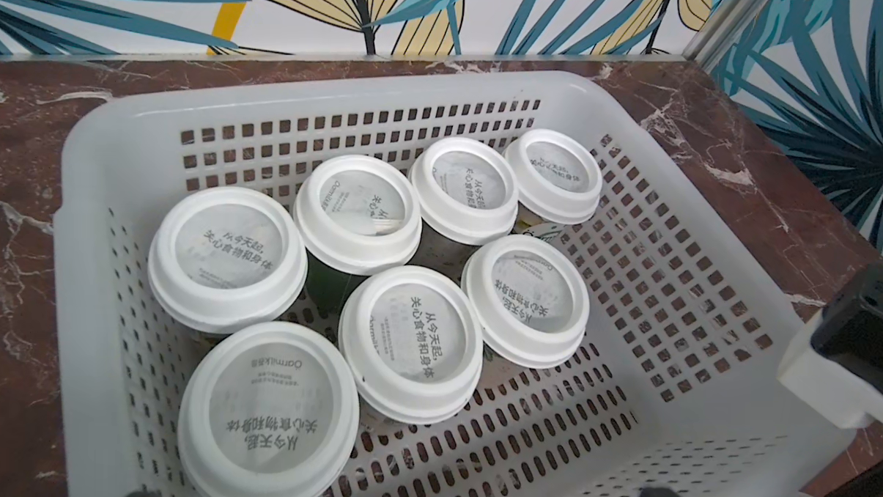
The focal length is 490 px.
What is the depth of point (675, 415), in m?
0.326
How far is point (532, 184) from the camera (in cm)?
32.1
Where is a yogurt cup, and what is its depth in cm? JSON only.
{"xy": [269, 407], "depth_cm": 20.5}
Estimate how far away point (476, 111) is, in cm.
34.3
